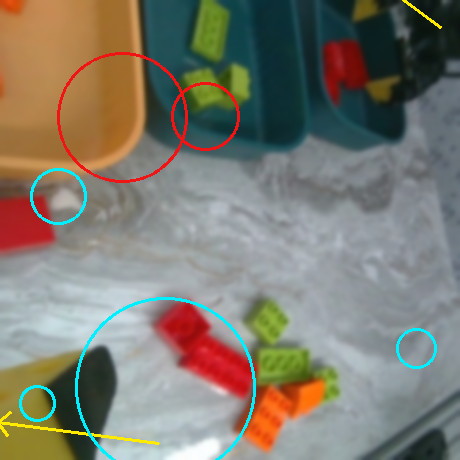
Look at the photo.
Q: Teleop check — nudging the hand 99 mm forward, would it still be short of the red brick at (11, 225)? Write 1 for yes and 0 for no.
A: 1
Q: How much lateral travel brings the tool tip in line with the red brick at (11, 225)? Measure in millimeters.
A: 172 to the left
